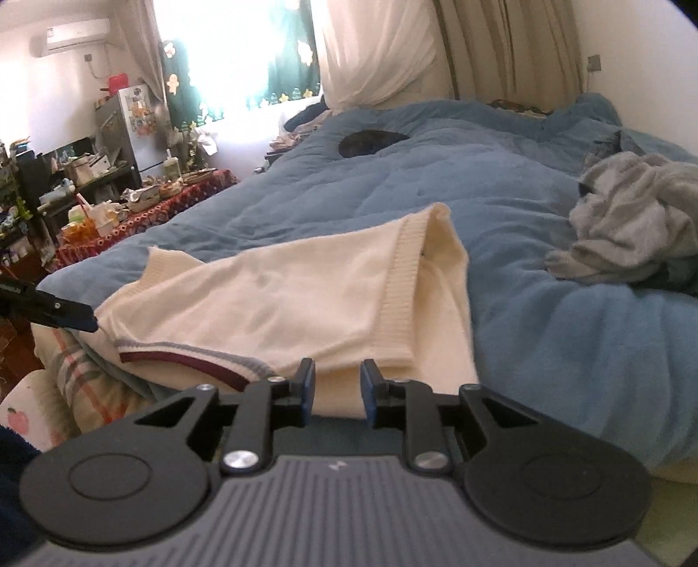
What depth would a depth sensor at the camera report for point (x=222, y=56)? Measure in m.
1.9
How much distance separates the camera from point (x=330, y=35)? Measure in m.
1.6
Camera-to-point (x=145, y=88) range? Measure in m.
2.2
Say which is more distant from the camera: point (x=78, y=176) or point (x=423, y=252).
point (x=78, y=176)
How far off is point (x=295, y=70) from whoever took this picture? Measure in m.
1.8
